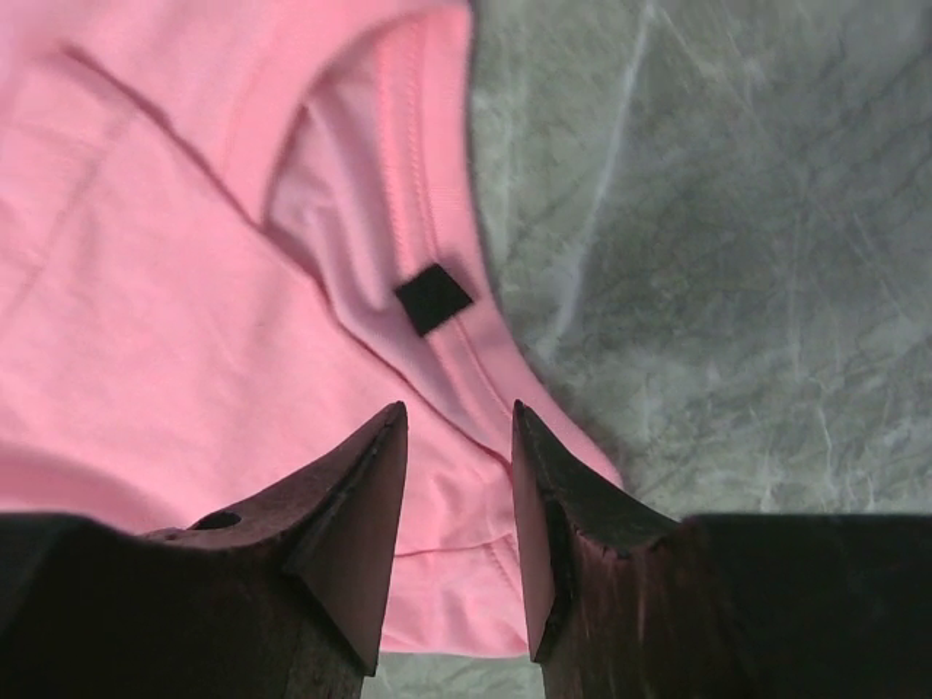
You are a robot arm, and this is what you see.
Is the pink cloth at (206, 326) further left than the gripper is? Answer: Yes
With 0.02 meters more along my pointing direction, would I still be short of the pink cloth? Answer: Yes
